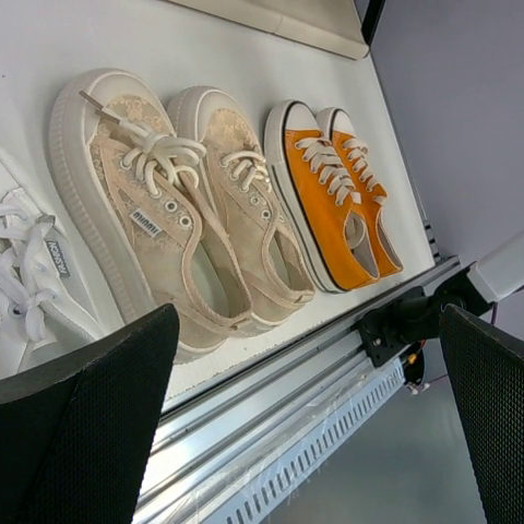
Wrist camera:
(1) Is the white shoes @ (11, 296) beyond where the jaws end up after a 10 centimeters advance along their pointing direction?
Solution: No.
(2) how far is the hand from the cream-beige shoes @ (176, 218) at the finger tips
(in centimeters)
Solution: It measures 20.2 centimeters.
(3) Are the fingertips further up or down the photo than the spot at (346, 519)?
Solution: In the photo, the fingertips appear further up.
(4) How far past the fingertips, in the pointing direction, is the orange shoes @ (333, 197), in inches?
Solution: About 12.0 inches along the axis.
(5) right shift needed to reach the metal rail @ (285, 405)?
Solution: No.
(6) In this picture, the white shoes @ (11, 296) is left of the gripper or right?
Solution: The answer is left.
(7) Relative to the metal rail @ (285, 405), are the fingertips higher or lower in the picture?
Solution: In the picture, the fingertips appear higher than the metal rail @ (285, 405).
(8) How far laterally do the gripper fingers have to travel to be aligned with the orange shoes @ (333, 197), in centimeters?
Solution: Roughly 2.5 centimeters to the right for the orange shoes @ (333, 197).
